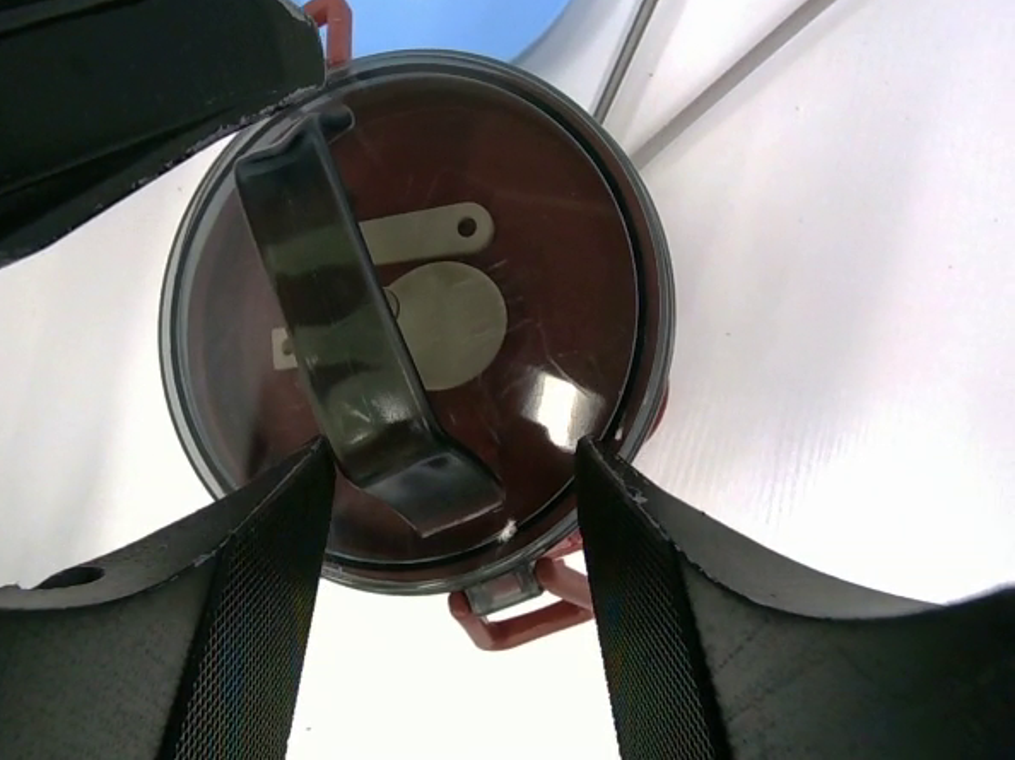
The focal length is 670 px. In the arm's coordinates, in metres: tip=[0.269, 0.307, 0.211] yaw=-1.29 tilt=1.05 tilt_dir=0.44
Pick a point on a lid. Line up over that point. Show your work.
Lid: pixel (440, 200)
Going straight down, the gripper lands at: (451, 446)
Gap right in the picture ≈ -0.010 m
Gap up in the picture ≈ 0.066 m
Picture right, in the arm's axes = (cos(yaw), sin(yaw)) = (cos(-1.29), sin(-1.29)) = (0.277, -0.961)
Picture up, in the arm's axes = (-sin(yaw), cos(yaw)) = (0.961, 0.277)
Move = gap right × picture right + gap up × picture up = -0.010 × (0.277, -0.961) + 0.066 × (0.961, 0.277) = (0.061, 0.028) m
Goal = tip + move = (0.269, 0.307) + (0.061, 0.028) = (0.330, 0.335) m
Length of the move = √(0.061² + 0.028²) = 0.067 m
Lined up before the move (within 0.02 m)? 0.067 ≥ 0.02, so no
